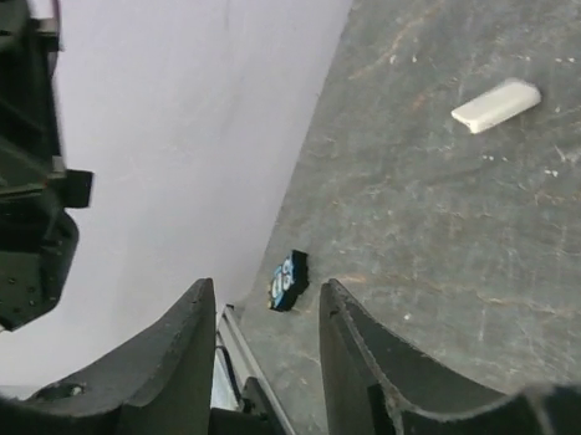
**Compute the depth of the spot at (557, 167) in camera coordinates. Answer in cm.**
32.2 centimeters

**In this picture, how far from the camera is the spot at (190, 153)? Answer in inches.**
30.9 inches

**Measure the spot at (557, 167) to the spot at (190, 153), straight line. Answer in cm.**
55.7 centimeters

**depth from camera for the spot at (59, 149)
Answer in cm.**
25.9 centimeters

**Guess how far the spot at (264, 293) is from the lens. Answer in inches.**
28.0 inches

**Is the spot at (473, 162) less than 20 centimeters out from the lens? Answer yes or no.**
No

